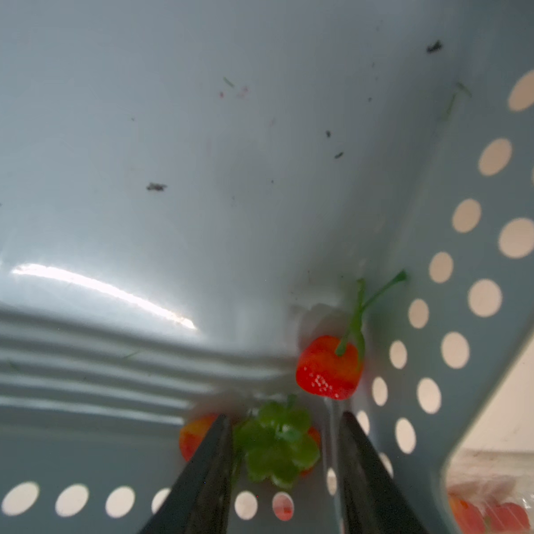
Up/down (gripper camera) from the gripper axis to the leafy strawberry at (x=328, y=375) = Up
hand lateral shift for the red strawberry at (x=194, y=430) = Left: 3.2 centimeters
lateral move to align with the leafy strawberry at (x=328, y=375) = Right: 1.7 centimeters
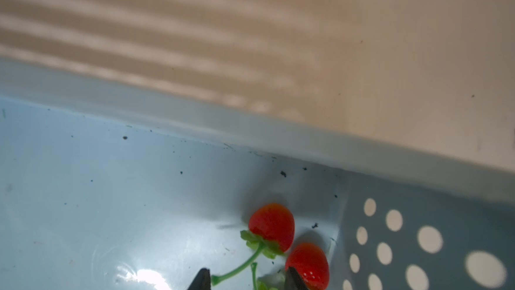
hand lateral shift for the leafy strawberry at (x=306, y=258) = Right: 3.8 centimeters
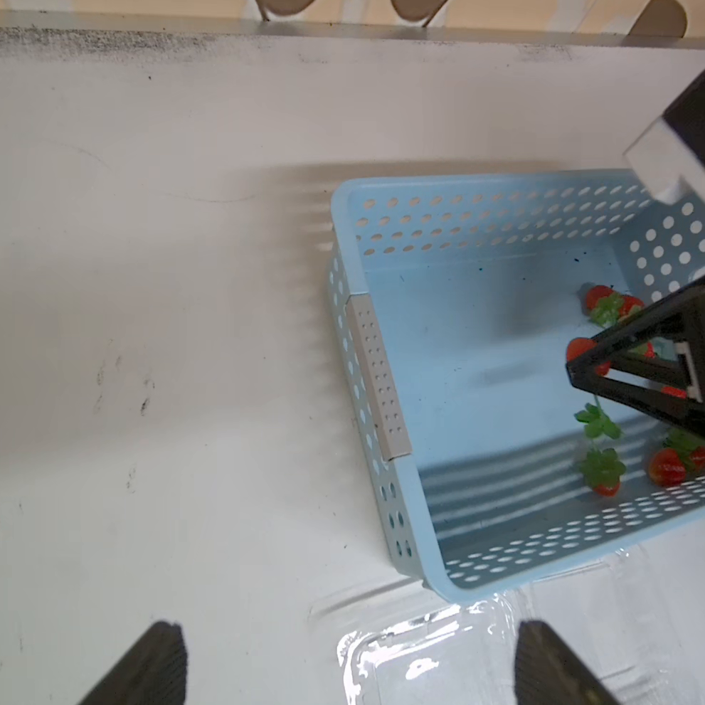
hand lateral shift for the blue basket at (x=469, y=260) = Right: 9.2 centimeters
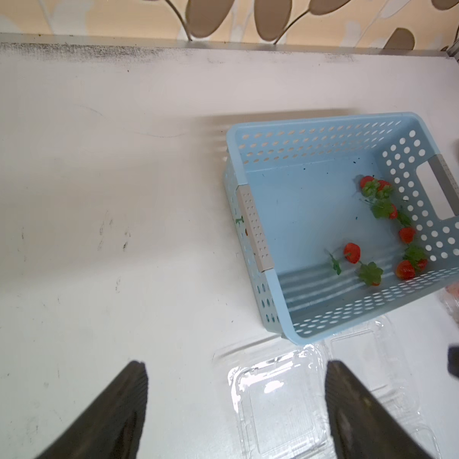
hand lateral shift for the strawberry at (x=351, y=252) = Right: 15.2 centimeters
